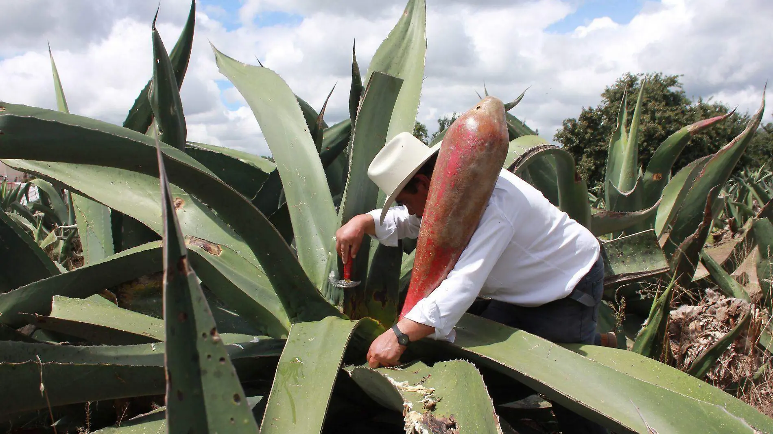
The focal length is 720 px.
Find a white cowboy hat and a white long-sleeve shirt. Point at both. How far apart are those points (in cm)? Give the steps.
White cowboy hat: pixel (398, 165), depth ≈ 234.4 cm
White long-sleeve shirt: pixel (501, 255), depth ≈ 240.4 cm
Gap in the image plane ≈ 45.7 cm
Depth gap = 240.4 - 234.4 = 6.0 cm
Straight-line distance = √(gap in the image plane² + depth gap²) = √(45.7² + 6.0²) = 46.1 cm
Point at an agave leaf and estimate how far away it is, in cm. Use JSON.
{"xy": [138, 199], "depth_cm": 253.2}
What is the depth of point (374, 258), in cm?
256.6
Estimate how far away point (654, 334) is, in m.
2.546
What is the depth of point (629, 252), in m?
2.940
